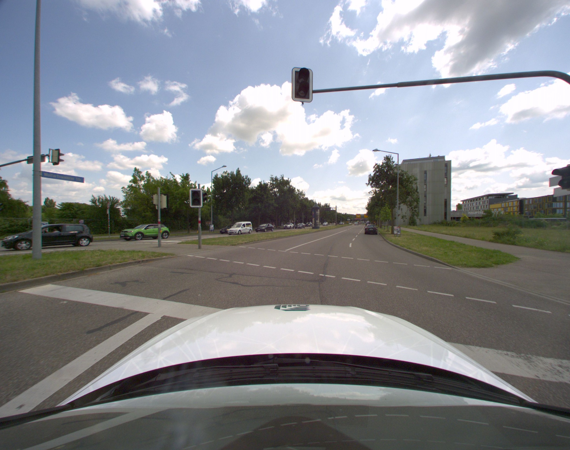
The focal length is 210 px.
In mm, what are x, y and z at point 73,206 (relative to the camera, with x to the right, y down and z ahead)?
(-24908, -1939, 24610)

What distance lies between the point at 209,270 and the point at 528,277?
968 centimetres

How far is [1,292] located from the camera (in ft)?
14.3

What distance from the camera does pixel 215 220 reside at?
4189 cm

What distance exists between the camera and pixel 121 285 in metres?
4.91

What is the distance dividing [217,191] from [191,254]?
2835 centimetres

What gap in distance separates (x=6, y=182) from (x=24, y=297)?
54327 mm

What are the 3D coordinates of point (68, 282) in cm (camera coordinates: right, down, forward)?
(-524, 139, 507)

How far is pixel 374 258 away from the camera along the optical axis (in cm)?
965

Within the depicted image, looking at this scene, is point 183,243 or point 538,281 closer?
point 538,281

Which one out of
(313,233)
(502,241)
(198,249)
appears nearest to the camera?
(198,249)

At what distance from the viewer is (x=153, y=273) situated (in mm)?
6123

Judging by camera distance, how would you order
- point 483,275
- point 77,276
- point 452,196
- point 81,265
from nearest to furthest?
point 77,276 → point 81,265 → point 483,275 → point 452,196

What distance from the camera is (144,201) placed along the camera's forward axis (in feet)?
103

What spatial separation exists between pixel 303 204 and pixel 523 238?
5967 centimetres

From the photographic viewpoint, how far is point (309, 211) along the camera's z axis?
253 feet

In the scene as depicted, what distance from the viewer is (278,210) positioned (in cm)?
6091

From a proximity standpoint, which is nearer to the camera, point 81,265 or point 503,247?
point 81,265

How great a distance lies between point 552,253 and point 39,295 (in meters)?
19.0

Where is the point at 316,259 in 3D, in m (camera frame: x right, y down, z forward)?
(1.15, 1.48, 8.85)

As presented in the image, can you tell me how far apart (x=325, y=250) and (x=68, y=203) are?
30255mm

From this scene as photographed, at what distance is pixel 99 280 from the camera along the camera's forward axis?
5277 millimetres

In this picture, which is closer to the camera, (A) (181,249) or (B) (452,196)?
(A) (181,249)
